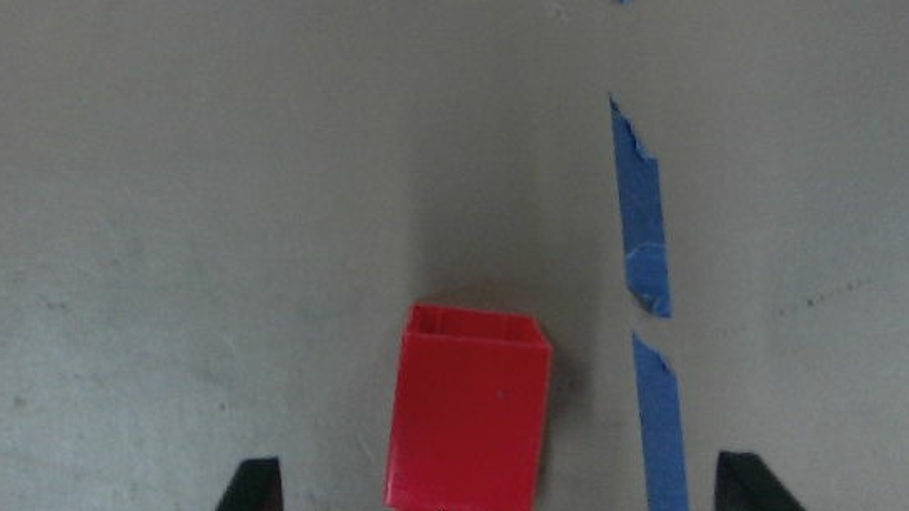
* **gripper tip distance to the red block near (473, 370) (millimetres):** 23
